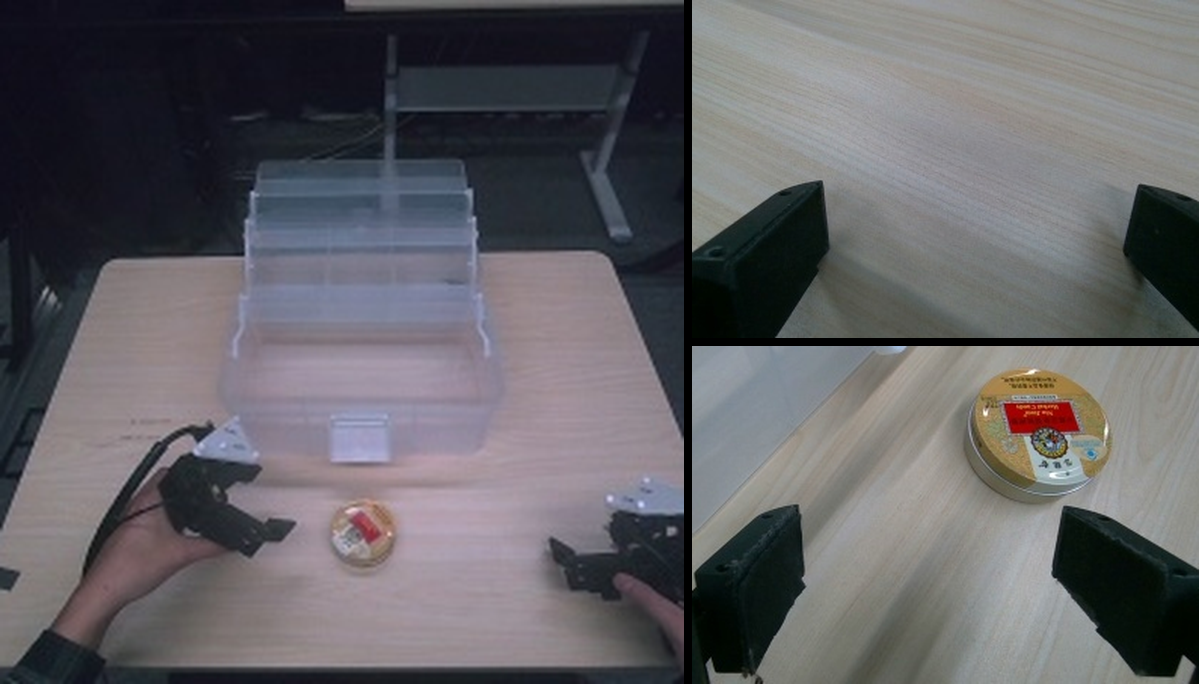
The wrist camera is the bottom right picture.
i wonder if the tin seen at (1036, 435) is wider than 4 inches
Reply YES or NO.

NO

